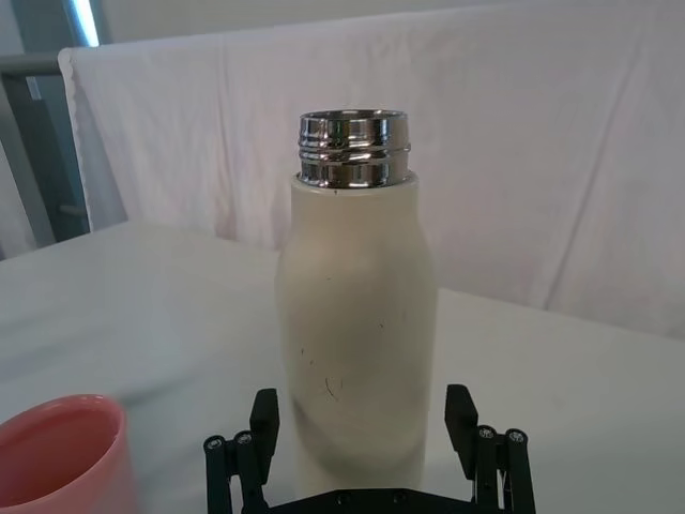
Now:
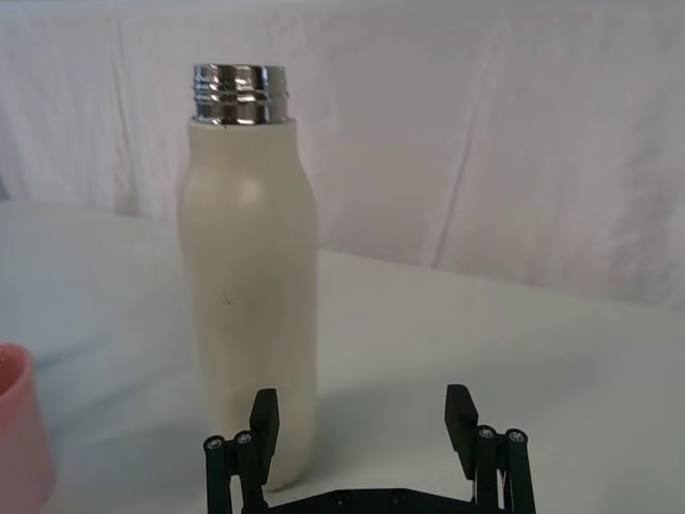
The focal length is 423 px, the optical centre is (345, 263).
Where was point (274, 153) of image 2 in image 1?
[392, 221]
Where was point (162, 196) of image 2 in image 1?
[258, 219]
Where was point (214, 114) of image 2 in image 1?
[322, 175]
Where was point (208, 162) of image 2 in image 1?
[312, 231]
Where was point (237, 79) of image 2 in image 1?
[350, 135]
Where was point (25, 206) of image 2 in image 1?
[138, 226]
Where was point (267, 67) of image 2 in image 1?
[386, 117]
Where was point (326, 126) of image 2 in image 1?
[427, 150]
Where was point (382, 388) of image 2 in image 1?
hidden
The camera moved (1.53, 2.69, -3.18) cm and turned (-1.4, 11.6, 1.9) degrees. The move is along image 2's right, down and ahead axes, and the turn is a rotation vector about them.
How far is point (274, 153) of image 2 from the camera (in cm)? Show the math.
Match in image 1: (392, 221)
Lens distortion: small
Without the rotation = (392, 221) rotated by (1.4, -11.6, -1.9) degrees = (304, 210)
Shift in y = 210 - 153 = 57 px
Pixels from centre = 210 - 263 = -53 px
Depth = (focal length × move down - pixels from centre × move ahead) / shift = (423 × 2.69 - (-53) × (-3.18)) / 57 = (1137.87 - 168.54) / 57 = 969.33 / 57 = 17.0 cm
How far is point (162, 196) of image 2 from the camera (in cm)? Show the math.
Match in image 1: (258, 219)
Lens distortion: small
Without the rotation = (258, 219) rotated by (1.4, -11.6, -1.9) degrees = (161, 210)
Shift in y = 210 - 196 = 14 px
Pixels from centre = 210 - 263 = -53 px
Depth = (focal length × move down - pixels from centre × move ahead) / shift = (423 × 2.69 - (-53) × (-3.18)) / 14 = (1137.87 - 168.54) / 14 = 969.33 / 14 = 69.2 cm
